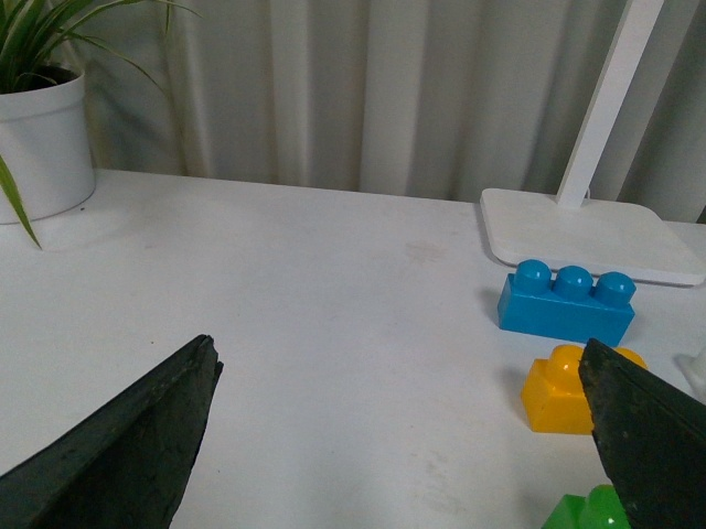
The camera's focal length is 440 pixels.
Operator: From where this photo was taken, how far away is the point at <384, 142> in metres? Tell me briefly.
Robot: It's about 0.633 m away.
Operator: Now determine: the point at <391, 155> or the yellow block at <557, 390>, which is farther from the camera? Tell me briefly.
Robot: It would be the point at <391, 155>.
Operator: Which is more close to camera, the point at <619, 478> or the point at <346, 257>? Tell me briefly.
Robot: the point at <619, 478>
